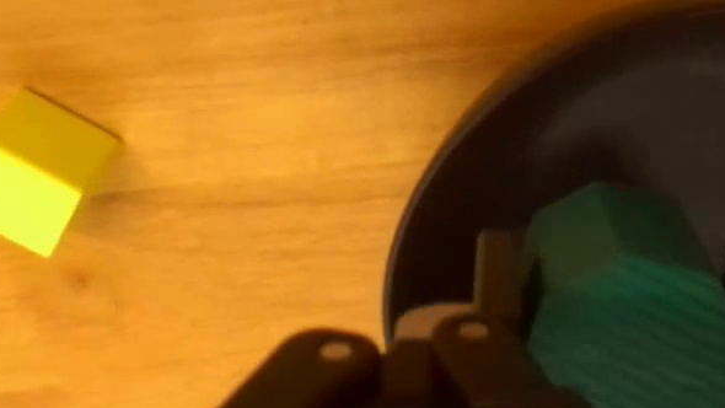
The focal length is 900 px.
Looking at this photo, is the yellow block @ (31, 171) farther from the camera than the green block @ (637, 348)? Yes
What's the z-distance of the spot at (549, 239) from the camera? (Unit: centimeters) 16.1 cm
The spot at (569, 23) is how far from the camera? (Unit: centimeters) 25.8 cm
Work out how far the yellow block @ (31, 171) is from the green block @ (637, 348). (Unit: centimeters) 19.2 cm
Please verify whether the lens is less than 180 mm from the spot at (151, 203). No
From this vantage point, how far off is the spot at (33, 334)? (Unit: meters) 0.342 m
